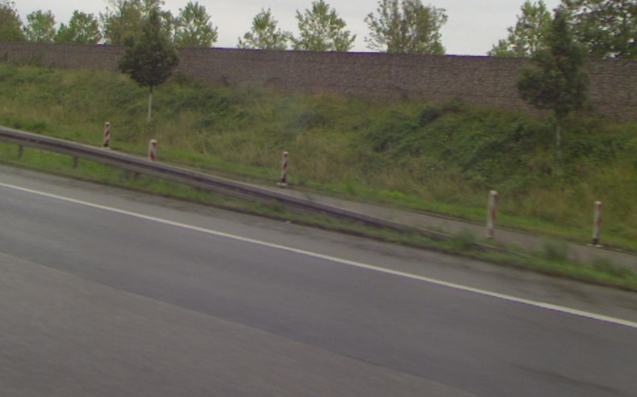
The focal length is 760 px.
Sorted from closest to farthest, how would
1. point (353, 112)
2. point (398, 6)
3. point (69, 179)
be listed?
point (69, 179)
point (353, 112)
point (398, 6)

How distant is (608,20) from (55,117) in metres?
28.4

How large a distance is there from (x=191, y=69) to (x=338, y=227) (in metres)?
29.5

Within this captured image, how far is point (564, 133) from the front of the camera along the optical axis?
2469 centimetres

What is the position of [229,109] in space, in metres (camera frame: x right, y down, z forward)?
(-4.27, -4.12, 36.29)

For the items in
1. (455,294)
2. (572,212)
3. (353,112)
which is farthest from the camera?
(353,112)

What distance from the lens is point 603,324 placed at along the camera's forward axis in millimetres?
8267

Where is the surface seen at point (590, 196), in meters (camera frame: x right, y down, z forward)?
(8.16, -0.08, 23.30)

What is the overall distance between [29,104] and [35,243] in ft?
124

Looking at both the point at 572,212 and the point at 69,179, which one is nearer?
the point at 69,179

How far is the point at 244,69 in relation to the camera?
126 feet

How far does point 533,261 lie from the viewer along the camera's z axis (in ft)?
39.7

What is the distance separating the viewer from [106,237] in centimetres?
945

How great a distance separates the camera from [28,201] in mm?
11572

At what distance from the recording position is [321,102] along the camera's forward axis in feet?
111

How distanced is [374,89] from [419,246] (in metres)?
21.2

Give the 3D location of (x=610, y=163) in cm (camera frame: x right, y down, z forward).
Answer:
(936, -113, 2482)

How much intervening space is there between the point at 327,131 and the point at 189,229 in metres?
21.3

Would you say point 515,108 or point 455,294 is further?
point 515,108

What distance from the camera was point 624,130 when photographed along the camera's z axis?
84.9 ft

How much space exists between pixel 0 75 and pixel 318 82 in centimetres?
2609

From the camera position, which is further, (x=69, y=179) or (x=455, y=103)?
(x=455, y=103)

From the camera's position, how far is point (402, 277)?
9424mm
